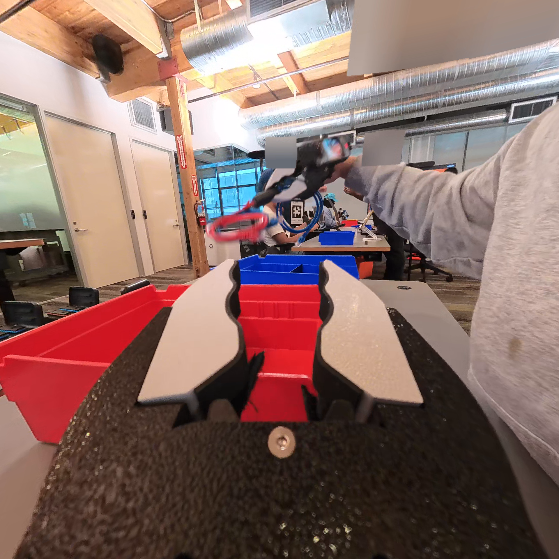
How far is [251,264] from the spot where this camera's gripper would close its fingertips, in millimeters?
530

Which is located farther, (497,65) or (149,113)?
(149,113)

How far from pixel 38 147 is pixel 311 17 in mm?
3556

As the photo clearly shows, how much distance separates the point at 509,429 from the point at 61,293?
182.40 inches

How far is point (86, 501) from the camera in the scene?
1.70 inches

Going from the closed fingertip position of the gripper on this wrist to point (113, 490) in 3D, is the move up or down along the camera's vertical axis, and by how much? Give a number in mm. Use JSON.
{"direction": "down", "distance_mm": 48}

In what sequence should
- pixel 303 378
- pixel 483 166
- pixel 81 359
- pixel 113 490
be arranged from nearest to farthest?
pixel 113 490 < pixel 303 378 < pixel 81 359 < pixel 483 166

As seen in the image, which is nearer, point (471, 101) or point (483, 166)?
point (483, 166)

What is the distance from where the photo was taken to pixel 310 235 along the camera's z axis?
3.26 metres

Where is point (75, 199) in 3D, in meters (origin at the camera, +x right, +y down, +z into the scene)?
(-2.928, -1.151, 3.367)

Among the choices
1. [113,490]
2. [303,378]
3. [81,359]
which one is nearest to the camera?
[113,490]

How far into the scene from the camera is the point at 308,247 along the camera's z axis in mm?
1912

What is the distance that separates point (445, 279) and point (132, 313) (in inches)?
147.54

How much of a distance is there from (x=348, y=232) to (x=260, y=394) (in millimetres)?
1900

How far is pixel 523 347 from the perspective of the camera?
0.19m

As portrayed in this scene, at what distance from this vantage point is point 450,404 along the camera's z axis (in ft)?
0.20

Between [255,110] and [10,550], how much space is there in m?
5.57

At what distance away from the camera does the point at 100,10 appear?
239.3 cm

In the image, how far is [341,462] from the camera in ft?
0.15

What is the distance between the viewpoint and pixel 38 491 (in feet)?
0.60

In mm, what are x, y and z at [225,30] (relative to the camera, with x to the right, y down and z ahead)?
(-523, -2394, 2257)

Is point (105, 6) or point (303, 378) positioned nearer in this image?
point (303, 378)

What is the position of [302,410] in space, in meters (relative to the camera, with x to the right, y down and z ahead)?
(0.014, 0.084, 0.150)

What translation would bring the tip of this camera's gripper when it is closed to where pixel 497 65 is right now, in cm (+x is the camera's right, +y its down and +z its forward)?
(309.8, -303.1, 319.6)

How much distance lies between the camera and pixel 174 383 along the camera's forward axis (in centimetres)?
6.5

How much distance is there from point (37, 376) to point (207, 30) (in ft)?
10.93

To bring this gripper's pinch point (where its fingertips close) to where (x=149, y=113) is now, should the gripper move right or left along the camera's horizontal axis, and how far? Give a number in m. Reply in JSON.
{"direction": "left", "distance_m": 2.381}
